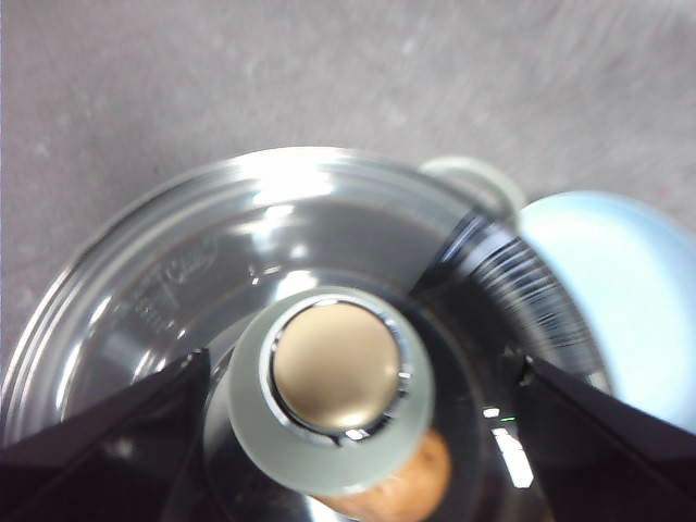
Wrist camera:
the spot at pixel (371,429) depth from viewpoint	151mm
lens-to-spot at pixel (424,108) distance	454mm
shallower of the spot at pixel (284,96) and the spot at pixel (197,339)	the spot at pixel (197,339)
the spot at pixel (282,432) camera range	152mm
